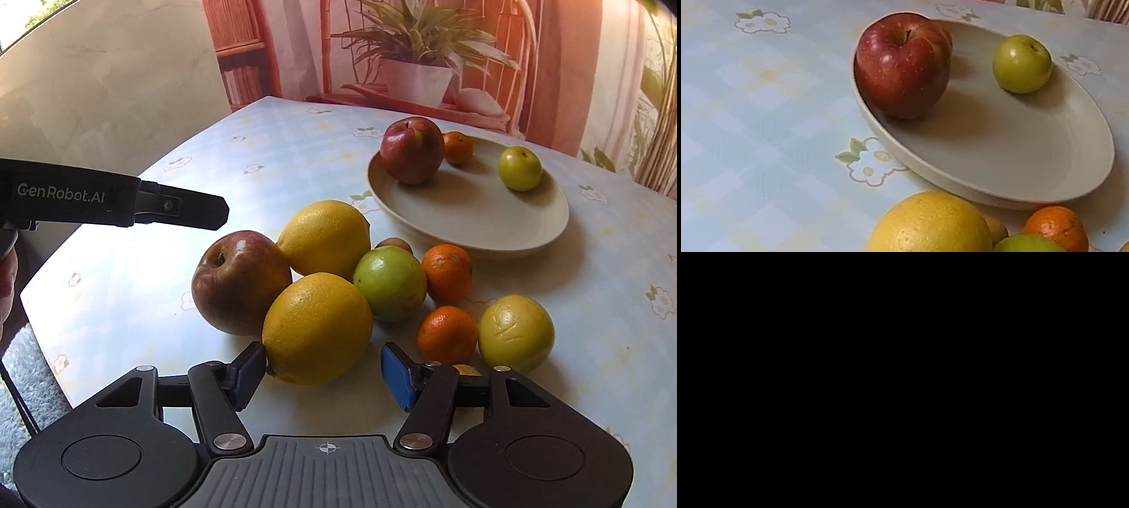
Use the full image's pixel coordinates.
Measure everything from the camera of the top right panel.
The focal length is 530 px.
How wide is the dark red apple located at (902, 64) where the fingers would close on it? 6.1cm
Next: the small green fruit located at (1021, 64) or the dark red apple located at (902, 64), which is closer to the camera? the dark red apple
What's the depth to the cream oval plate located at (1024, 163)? 35.4cm
